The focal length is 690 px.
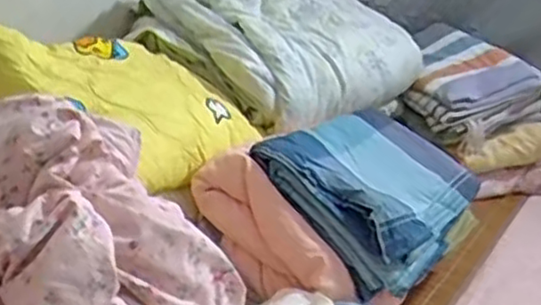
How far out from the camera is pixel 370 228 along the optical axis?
0.966 metres

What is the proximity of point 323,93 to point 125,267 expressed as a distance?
753 millimetres

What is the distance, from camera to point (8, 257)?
1.938 ft

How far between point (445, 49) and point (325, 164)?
76.1 cm

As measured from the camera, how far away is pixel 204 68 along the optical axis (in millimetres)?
1253

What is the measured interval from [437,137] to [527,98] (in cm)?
22.8

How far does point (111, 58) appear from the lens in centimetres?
111.2

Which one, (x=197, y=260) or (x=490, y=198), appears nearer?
(x=197, y=260)

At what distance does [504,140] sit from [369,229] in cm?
75.9

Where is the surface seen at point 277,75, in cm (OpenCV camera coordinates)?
(1.2, -13.8, 123.0)

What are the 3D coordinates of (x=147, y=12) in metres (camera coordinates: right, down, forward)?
(-0.257, -0.291, 1.419)

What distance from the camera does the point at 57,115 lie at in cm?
71.5

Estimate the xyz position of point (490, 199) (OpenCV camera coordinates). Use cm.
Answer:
(48.1, 10.3, 154.0)

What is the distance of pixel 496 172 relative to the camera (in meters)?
1.577

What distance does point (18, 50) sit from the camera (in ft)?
3.087

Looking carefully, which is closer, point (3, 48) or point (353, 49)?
point (3, 48)

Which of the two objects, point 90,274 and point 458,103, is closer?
point 90,274

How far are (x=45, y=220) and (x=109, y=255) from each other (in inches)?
2.54

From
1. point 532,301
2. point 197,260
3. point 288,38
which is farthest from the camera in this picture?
point 288,38

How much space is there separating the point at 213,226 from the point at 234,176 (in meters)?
0.082

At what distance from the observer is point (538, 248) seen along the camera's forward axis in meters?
1.370

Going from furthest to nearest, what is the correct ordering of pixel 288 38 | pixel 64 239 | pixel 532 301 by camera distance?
1. pixel 288 38
2. pixel 532 301
3. pixel 64 239

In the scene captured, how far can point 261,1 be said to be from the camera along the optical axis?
4.782 ft
